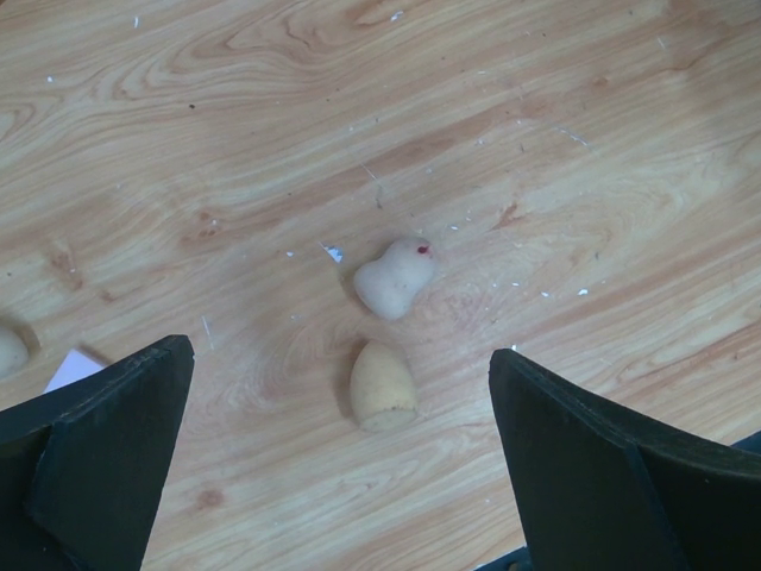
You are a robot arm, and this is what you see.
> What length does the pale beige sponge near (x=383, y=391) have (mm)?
53 mm.
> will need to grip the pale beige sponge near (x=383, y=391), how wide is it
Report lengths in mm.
37 mm.
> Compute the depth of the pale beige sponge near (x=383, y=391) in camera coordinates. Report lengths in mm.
291 mm.
